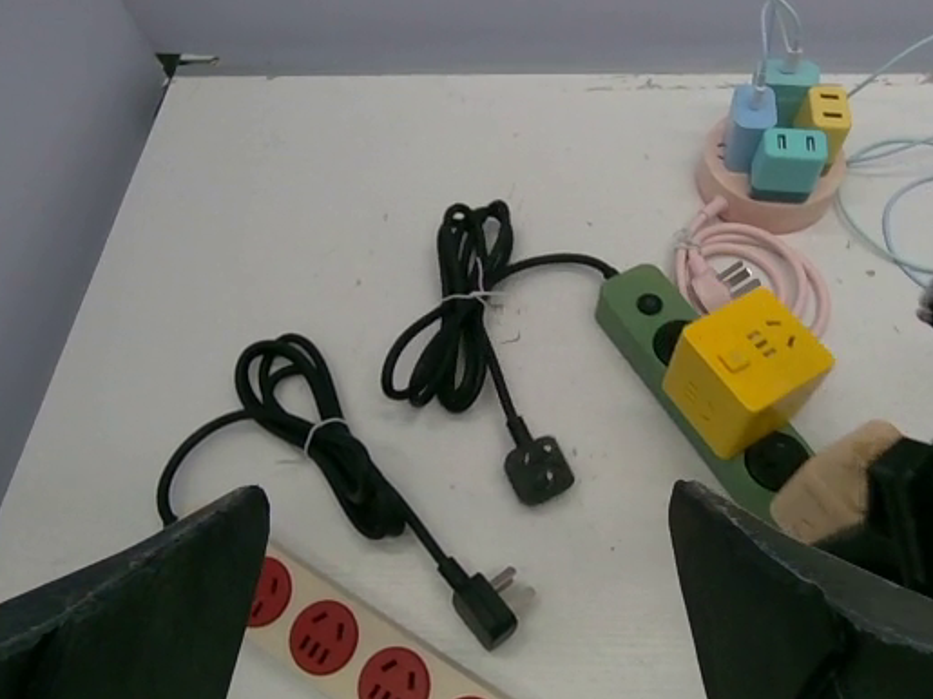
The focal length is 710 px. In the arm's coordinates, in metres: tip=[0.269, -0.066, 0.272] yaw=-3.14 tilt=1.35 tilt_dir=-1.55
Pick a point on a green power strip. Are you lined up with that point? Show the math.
Green power strip: pixel (640, 310)
Where the gripper would land if it went straight down: (520, 662)
Offset right in the picture ≈ 0.078 m
Offset up in the picture ≈ 0.206 m
Picture right, in the arm's axes = (cos(yaw), sin(yaw)) = (cos(-3.14), sin(-3.14)) = (-1.000, -0.002)
Picture up, in the arm's axes = (-sin(yaw), cos(yaw)) = (0.002, -1.000)
Move = offset right × picture right + offset up × picture up = 0.078 × (-1.000, -0.002) + 0.206 × (0.002, -1.000) = (-0.078, -0.206) m
New position = tip + move = (0.269, -0.066) + (-0.078, -0.206) = (0.191, -0.272) m
Distance to move = √((-0.078)² + (-0.206)²) = 0.220 m
Lined up (within 0.02 m)? 0.220 ≥ 0.02, so no
